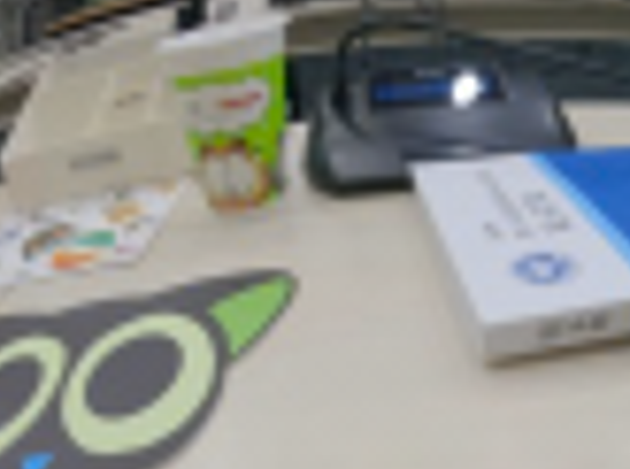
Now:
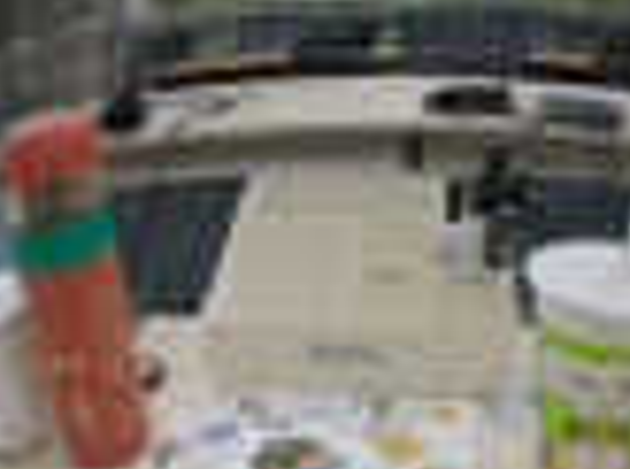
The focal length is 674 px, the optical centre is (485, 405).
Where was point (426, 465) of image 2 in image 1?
[136, 217]
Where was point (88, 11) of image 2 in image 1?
out of view
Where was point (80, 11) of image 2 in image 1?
out of view
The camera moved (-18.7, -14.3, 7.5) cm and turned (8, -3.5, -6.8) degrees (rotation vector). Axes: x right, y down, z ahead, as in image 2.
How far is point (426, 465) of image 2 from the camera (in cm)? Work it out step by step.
Match in image 1: (136, 217)
Lens distortion: too large to triangulate
Estimated depth ≈ 41.1 cm
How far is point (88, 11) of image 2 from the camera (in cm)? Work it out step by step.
Match in image 1: out of view, so can't triangulate
Estimated depth ≈ 357.1 cm
